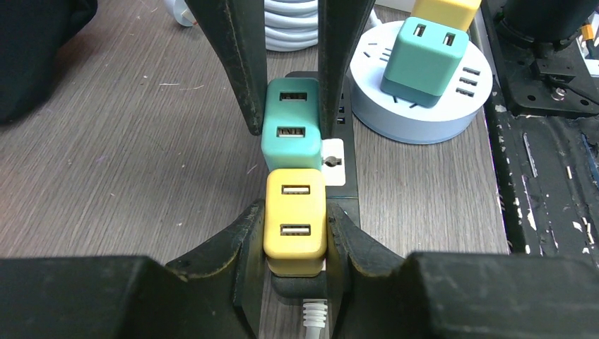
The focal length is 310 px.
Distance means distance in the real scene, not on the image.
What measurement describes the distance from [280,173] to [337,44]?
57 mm

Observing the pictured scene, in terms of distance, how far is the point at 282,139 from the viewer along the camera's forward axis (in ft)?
0.42

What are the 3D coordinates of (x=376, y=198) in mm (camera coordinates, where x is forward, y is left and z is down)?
(211, -53, 19)

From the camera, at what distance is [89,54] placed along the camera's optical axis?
0.918 ft

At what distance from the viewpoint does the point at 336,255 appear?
8.8 centimetres

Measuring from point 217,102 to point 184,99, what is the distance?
28 mm

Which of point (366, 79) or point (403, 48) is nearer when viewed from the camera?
point (403, 48)

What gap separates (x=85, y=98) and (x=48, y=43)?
0.149 feet

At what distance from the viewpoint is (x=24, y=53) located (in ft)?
0.75

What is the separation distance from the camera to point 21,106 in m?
0.24

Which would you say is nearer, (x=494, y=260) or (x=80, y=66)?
(x=494, y=260)

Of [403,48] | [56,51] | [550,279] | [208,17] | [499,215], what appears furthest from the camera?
[56,51]

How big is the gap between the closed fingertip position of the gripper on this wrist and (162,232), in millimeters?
103

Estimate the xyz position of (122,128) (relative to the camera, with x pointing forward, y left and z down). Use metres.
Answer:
(0.240, 0.140, -0.034)

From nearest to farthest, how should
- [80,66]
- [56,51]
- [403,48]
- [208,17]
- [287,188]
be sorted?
[208,17] → [287,188] → [403,48] → [56,51] → [80,66]

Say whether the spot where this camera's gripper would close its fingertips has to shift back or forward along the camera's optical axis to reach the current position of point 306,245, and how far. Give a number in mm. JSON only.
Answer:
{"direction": "back", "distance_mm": 31}

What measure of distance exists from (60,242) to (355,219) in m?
0.19

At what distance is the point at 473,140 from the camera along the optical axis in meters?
0.23

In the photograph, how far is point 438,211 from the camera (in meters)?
0.21

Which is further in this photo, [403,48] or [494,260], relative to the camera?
[403,48]

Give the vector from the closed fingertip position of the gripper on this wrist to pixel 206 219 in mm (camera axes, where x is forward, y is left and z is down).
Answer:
(54, 59, 14)

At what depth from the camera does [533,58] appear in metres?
0.26

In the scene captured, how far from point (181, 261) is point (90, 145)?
8.16 inches

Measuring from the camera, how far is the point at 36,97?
0.24 meters

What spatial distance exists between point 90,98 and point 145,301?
0.28 m

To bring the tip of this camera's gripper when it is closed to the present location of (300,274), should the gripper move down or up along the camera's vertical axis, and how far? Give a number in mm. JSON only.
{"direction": "down", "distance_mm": 29}

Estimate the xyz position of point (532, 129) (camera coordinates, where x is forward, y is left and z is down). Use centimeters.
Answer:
(23.9, -18.4, -3.3)
